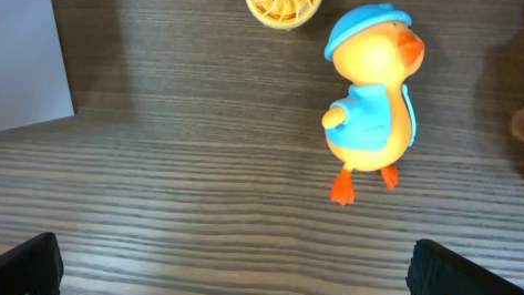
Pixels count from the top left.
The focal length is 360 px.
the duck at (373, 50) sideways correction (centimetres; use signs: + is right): 7.5
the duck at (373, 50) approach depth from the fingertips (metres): 0.132
